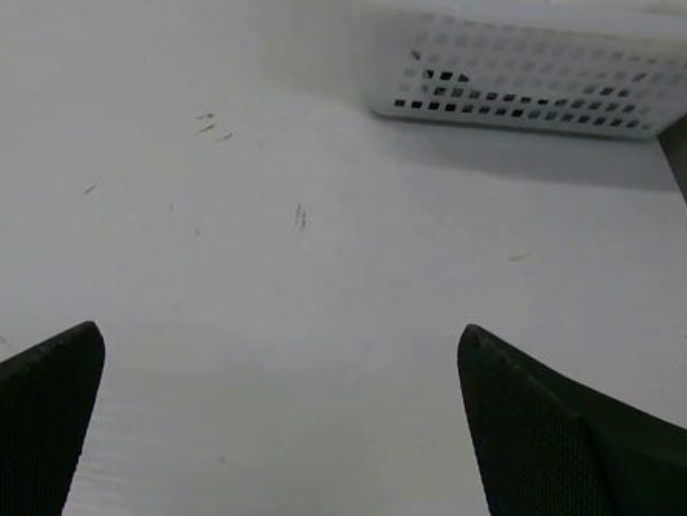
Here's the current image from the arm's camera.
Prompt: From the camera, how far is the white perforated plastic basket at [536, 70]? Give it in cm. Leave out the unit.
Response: 33.2

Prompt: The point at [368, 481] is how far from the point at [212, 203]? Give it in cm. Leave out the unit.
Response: 16.5

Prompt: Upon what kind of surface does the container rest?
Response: A flat, white, scuffed surface

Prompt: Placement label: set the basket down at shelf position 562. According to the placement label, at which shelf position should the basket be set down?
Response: The basket should be set down at shelf position 562.

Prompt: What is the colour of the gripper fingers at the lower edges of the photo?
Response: Black

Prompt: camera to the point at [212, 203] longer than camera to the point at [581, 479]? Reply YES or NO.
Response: YES

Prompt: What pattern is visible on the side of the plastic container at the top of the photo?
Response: The side of the container has rows of small, roughly square holes.

